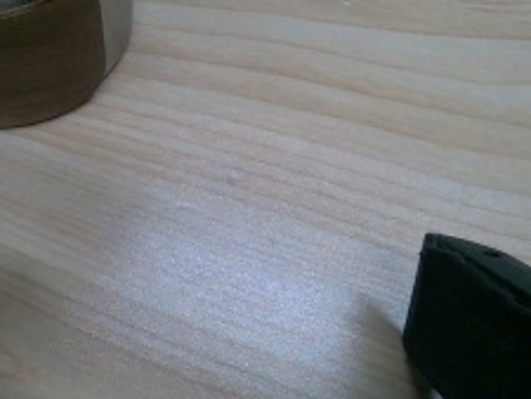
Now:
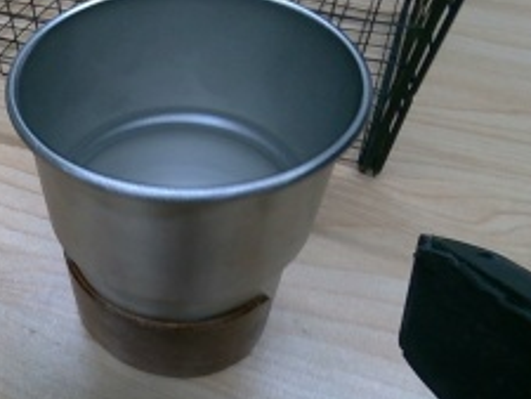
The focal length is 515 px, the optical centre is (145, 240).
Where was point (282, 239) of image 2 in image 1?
out of view
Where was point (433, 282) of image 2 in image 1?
on the gripper
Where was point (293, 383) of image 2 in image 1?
[146, 131]
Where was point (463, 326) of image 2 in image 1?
on the gripper
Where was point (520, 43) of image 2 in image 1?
out of view
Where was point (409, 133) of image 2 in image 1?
out of view
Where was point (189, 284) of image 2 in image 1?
out of view
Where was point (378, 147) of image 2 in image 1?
out of view
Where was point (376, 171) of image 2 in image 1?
out of view
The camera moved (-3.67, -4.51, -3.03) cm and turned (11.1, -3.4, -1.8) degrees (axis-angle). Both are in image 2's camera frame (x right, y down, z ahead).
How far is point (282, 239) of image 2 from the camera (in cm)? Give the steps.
Same point in image 1: out of view, so can't triangulate
Depth ≈ 11.0 cm
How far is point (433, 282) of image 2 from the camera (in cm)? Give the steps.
Same point in image 1: it moves with the camera, so can't triangulate
Depth ≈ 8.1 cm
